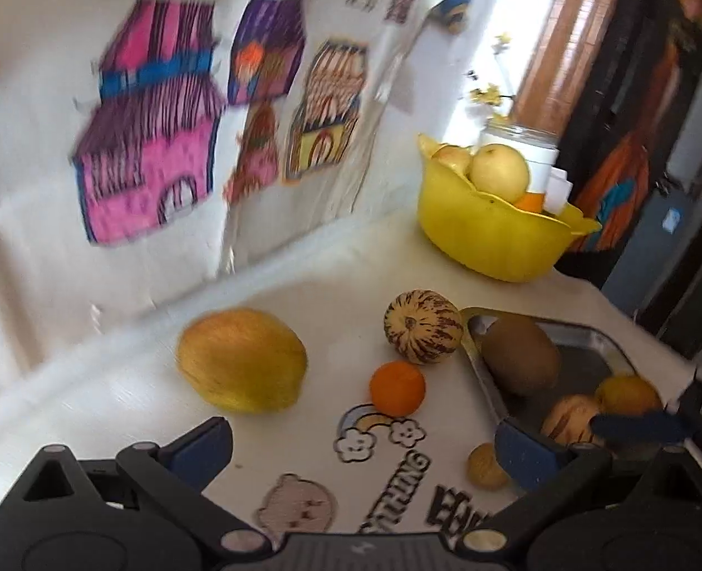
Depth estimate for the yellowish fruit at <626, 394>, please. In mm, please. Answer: 248 mm
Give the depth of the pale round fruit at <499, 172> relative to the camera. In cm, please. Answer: 32.7 cm
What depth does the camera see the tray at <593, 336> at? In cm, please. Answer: 36.8 cm
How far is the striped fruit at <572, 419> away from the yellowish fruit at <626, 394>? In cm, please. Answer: 7.3 cm
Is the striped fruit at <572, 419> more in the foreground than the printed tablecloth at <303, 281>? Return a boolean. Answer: true
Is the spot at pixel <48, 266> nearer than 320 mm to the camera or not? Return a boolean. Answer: true
